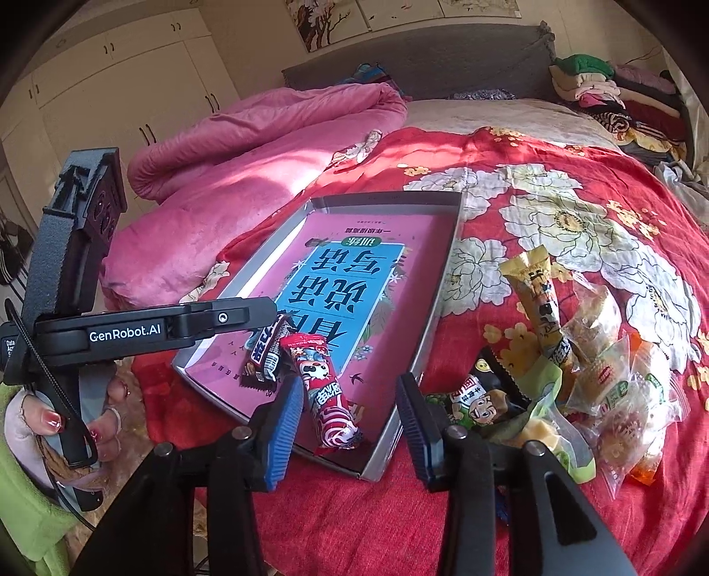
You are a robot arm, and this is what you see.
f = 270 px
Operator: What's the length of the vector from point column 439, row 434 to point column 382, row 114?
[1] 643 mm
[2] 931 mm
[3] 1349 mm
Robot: 2
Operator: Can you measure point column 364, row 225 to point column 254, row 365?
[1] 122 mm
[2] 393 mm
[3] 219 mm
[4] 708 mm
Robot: 3
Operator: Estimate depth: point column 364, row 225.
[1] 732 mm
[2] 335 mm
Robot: 2
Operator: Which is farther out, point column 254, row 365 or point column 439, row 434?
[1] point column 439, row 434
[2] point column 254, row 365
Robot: 2
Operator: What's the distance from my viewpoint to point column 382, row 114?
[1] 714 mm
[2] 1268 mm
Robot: 1
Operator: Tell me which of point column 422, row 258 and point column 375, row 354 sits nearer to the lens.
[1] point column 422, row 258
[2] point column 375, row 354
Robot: 2
